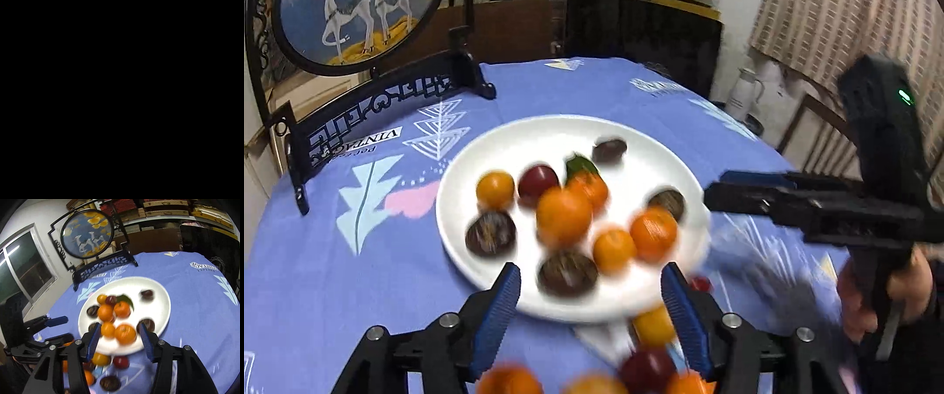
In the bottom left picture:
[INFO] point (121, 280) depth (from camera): 33.3 centimeters.
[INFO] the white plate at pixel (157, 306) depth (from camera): 22.5 centimeters.
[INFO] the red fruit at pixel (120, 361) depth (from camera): 14.9 centimeters.
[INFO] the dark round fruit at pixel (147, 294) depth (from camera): 24.5 centimeters.
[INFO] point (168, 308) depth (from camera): 18.4 centimeters.
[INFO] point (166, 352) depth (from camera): 6.2 centimeters.
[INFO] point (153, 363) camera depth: 14.4 centimeters.
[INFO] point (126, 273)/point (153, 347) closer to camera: Point (153, 347).
